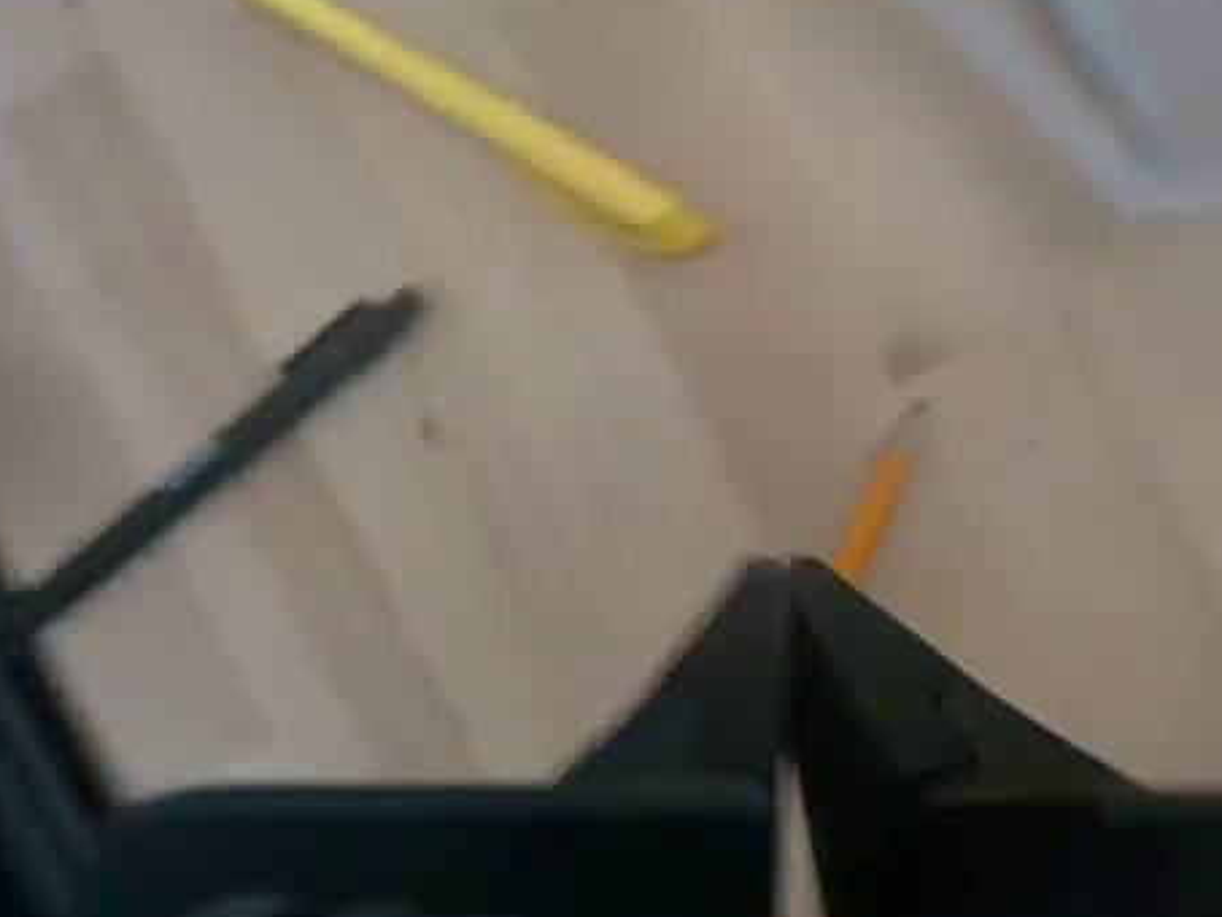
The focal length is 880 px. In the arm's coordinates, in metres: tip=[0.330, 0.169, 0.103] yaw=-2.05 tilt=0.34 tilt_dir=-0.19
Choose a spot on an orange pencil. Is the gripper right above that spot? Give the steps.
Orange pencil: at (886, 478)
Spot straight below the gripper: (788, 509)
Error right in the picture ~ 0.024 m
Error up in the picture ~ 0.008 m
Picture right, in the arm's axes = (cos(yaw), sin(yaw)) = (cos(-2.05), sin(-2.05)) = (-0.461, -0.887)
Picture up, in the arm's axes = (-sin(yaw), cos(yaw)) = (0.887, -0.461)
Move = error right * picture right + error up * picture up = 0.024 * (-0.461, -0.887) + 0.008 * (0.887, -0.461) = (-0.004, -0.025) m
New position = tip + move = (0.330, 0.169) + (-0.004, -0.025) = (0.326, 0.144) m
Distance to move = sqrt((-0.004)**2 + (-0.025)**2) = 0.025 m
Lined up (within 0.02 m)? 0.025 >= 0.02, so no
